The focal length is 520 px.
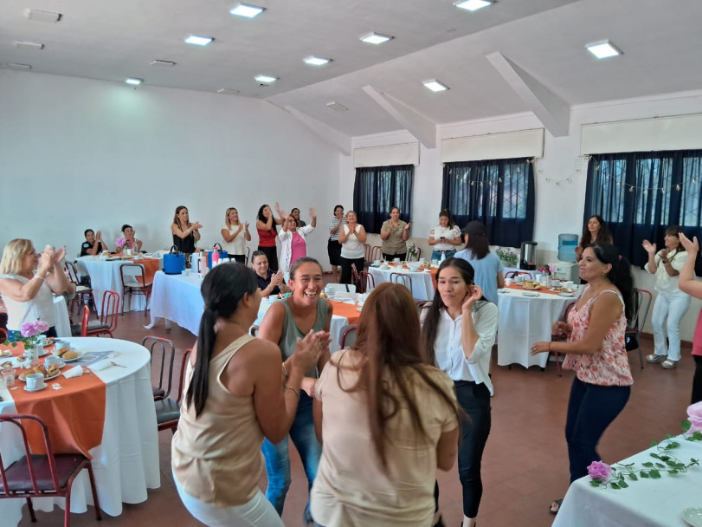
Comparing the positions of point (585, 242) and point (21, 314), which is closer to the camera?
point (21, 314)

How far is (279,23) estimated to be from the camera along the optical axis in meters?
5.80

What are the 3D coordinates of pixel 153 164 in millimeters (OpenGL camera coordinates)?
(-3657, 1837, -9688)

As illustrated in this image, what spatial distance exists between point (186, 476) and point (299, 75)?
786 centimetres

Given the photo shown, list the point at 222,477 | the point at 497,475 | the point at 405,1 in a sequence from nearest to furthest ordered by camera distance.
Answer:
the point at 222,477, the point at 497,475, the point at 405,1

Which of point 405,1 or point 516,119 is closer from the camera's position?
point 405,1

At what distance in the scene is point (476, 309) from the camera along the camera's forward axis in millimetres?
2500

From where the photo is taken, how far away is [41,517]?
286cm

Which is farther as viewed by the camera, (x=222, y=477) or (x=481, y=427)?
(x=481, y=427)

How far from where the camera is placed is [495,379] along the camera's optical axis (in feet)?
17.0

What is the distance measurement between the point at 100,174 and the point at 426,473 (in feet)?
30.2

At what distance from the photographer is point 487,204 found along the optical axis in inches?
346

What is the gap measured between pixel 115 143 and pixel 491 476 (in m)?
8.50

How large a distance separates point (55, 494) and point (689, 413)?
9.66ft

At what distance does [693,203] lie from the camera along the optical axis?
6418 millimetres

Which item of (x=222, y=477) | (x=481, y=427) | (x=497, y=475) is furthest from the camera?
(x=497, y=475)

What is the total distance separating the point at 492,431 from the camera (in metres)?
4.01

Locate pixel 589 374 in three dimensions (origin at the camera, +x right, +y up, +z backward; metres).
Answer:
(1.17, -0.54, -2.56)

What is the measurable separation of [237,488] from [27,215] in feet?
27.9

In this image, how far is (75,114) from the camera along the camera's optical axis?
28.9ft

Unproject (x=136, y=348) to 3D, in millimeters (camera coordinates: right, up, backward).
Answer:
(-1378, -547, -3355)

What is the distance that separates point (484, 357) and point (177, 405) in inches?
80.3

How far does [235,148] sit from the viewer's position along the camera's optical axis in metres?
10.6
